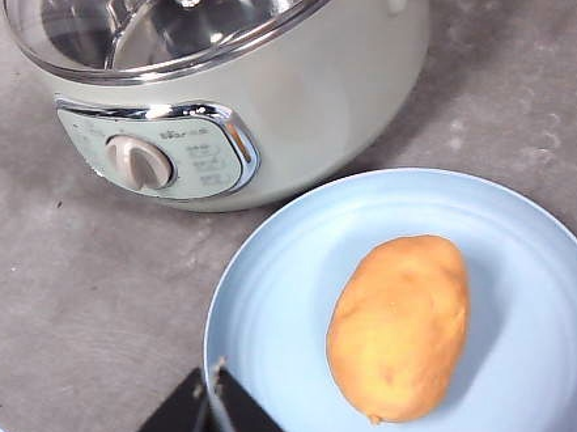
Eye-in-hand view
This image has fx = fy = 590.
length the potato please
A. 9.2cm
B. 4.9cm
A

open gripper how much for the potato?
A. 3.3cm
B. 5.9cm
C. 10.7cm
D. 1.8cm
B

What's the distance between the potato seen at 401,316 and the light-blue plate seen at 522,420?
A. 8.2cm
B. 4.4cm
A

